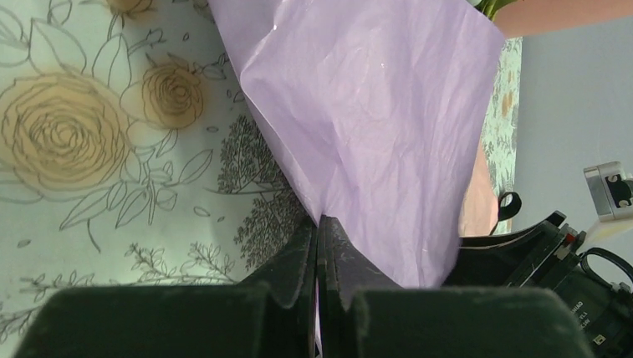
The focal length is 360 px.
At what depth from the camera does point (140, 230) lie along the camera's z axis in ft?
0.459

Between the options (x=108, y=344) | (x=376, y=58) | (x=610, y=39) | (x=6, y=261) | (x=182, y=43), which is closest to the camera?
(x=108, y=344)

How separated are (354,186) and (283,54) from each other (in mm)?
70

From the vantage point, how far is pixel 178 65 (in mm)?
146

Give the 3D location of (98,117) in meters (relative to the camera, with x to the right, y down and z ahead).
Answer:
(-0.075, -0.021, 0.126)

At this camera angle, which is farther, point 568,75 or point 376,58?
point 568,75

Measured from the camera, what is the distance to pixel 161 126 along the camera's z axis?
14.3 centimetres

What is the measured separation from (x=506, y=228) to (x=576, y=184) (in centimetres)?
15.2

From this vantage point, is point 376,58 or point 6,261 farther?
point 376,58

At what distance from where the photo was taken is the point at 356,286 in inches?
2.98

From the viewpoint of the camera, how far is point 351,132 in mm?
168

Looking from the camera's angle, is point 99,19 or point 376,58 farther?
point 376,58

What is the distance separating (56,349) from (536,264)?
0.289m

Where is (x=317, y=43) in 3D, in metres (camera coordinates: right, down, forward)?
(0.000, -0.055, 0.146)

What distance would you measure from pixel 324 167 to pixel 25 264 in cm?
10.7

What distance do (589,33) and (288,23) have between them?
2.280 ft

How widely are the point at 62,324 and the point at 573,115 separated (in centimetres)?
78.4

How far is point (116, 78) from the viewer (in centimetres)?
12.9

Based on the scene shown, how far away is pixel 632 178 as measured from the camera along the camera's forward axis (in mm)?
237

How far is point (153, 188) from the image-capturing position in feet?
0.467

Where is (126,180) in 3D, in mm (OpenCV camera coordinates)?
(-70, 0, 135)

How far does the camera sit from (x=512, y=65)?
1.946ft

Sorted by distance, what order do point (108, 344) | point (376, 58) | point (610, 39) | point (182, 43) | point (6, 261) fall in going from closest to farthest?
point (108, 344), point (6, 261), point (182, 43), point (376, 58), point (610, 39)
